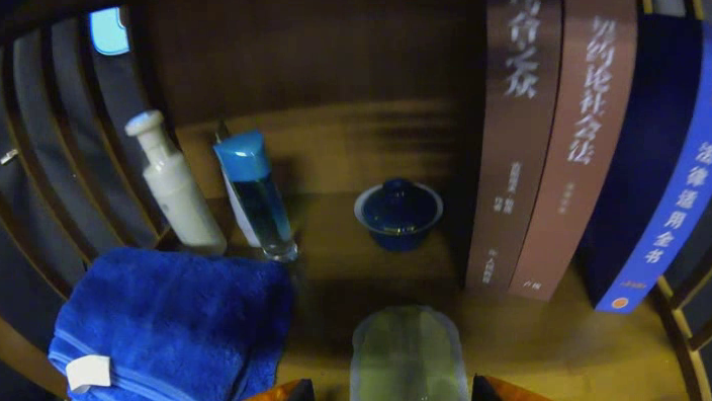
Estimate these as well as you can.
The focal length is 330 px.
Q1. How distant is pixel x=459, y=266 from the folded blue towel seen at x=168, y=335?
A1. About 237 mm.

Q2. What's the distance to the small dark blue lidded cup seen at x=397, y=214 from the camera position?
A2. About 275 mm.

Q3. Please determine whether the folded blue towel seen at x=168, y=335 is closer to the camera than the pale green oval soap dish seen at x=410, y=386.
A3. No.

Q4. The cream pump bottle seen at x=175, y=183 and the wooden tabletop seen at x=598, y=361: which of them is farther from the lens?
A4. The cream pump bottle.

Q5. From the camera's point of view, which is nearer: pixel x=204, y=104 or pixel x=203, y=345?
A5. Pixel x=203, y=345.

